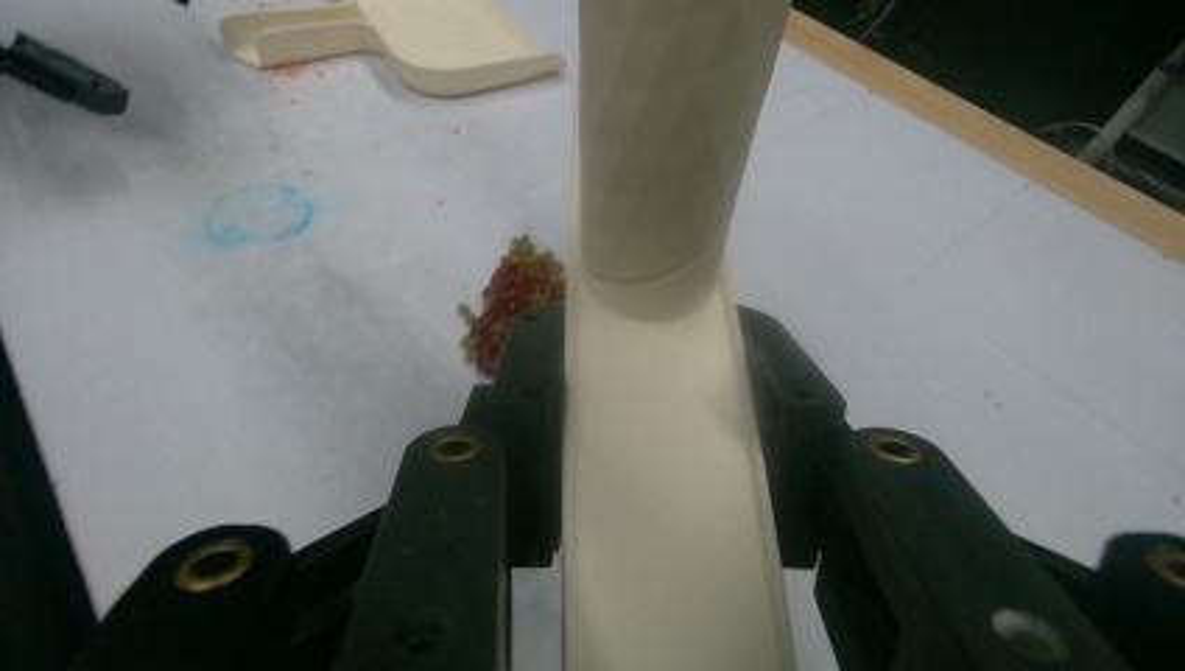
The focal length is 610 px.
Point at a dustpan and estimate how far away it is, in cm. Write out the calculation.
Position in the image: (454, 46)
Opposite edges: (224, 47), (543, 47)
Apparent size = 543 - 224 = 319 px
True size ≈ 19.6 cm
Distance from the camera = focal length * true size / apparent size = 610 * 19.6 / 319 = 37.5 cm
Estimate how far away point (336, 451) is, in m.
0.220
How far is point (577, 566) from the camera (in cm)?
7.6
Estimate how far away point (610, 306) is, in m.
0.098
